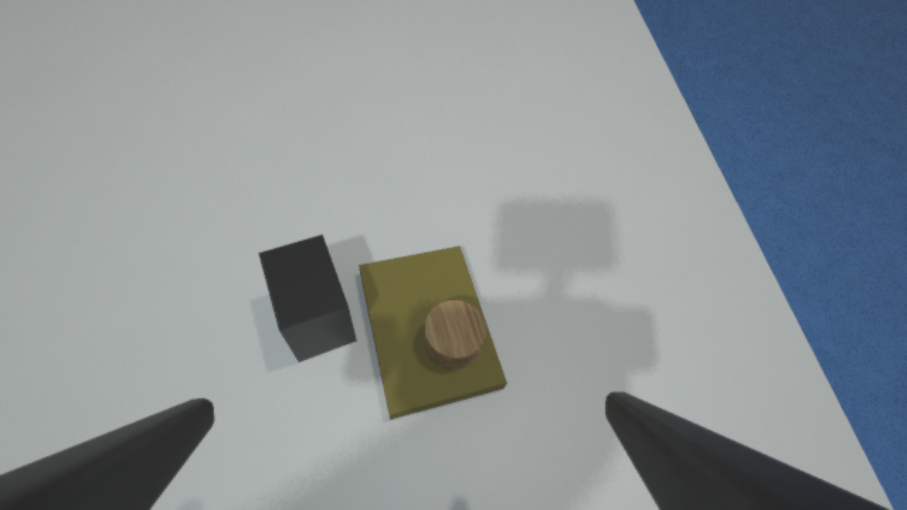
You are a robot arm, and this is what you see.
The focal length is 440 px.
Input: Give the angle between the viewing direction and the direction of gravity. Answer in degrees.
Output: 32
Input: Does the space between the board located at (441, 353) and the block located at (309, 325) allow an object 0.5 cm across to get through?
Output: yep
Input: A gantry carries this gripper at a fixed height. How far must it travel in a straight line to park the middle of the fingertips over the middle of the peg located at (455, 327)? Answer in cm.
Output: 6.2
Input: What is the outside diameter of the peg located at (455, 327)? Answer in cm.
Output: 3.1
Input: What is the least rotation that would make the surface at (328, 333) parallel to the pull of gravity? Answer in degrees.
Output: 0
